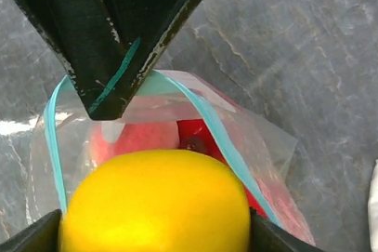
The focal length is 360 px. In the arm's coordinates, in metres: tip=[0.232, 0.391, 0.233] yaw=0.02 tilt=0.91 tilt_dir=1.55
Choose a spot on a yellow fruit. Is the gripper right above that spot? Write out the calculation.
Yellow fruit: at (155, 244)
Where the gripper would land: (153, 221)
Offset right in the picture ≈ -0.001 m
Offset up in the picture ≈ -0.004 m
Picture right, in the arm's axes = (cos(yaw), sin(yaw)) = (cos(0.02), sin(0.02)) = (1.000, 0.020)
Picture up, in the arm's axes = (-sin(yaw), cos(yaw)) = (-0.020, 1.000)
Move = offset right * picture right + offset up * picture up = -0.001 * (1.000, 0.020) + (-0.004) * (-0.020, 1.000) = (-0.001, -0.004) m
Goal = tip + move = (0.232, 0.391) + (-0.001, -0.004) = (0.231, 0.387) m
Length of the move = sqrt((-0.001)^2 + (-0.004)^2) = 0.004 m
Lined up (within 0.02 m)? 0.004 < 0.02, so yes
